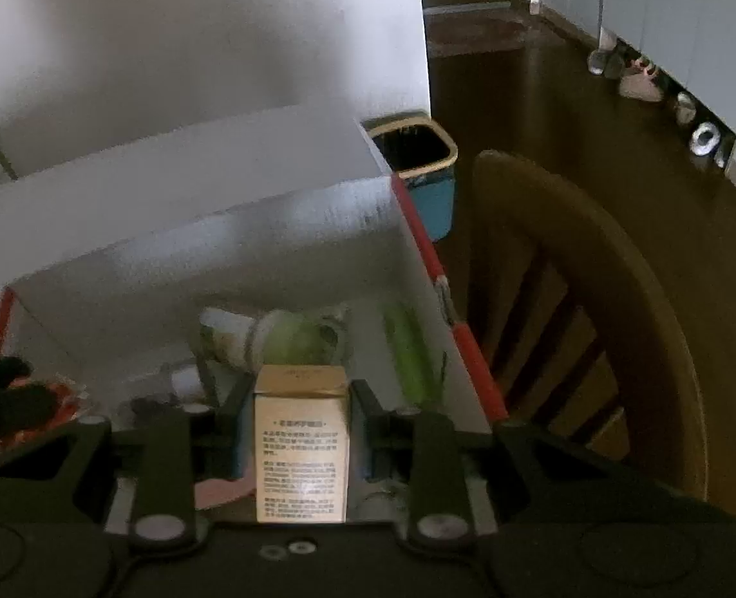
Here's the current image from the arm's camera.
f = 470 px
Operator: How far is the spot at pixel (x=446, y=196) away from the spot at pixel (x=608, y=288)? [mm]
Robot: 899
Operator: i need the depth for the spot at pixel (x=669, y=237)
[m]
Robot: 1.277
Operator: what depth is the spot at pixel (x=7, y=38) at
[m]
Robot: 0.771
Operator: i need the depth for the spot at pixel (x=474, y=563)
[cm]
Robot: 5.3
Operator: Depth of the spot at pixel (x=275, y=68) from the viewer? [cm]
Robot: 105.8
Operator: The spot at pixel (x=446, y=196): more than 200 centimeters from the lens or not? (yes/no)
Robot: No
